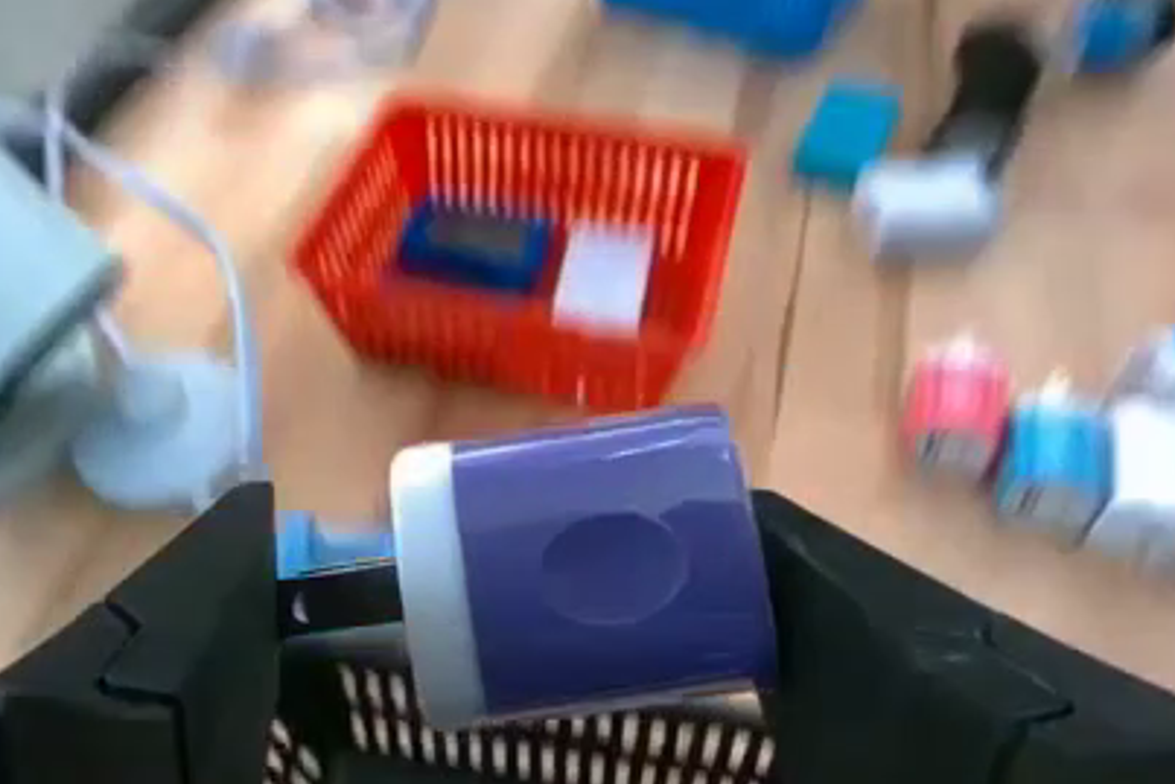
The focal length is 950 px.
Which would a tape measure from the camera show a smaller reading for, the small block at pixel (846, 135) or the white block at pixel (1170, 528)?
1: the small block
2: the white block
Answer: 2
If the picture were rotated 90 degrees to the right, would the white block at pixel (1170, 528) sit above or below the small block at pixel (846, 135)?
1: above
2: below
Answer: 2
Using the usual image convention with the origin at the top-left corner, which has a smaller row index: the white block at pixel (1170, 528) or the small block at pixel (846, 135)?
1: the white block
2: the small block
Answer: 2
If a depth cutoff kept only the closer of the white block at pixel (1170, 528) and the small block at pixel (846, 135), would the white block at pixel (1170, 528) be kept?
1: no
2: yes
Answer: 2
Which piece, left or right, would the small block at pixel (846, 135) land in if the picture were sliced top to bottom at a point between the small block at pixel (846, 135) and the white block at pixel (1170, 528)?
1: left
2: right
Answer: 1
